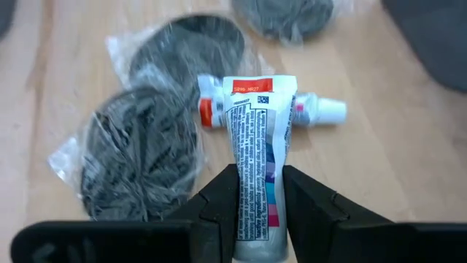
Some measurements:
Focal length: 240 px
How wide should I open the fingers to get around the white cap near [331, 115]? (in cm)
2.0
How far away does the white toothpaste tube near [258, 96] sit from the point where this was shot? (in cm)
10.0
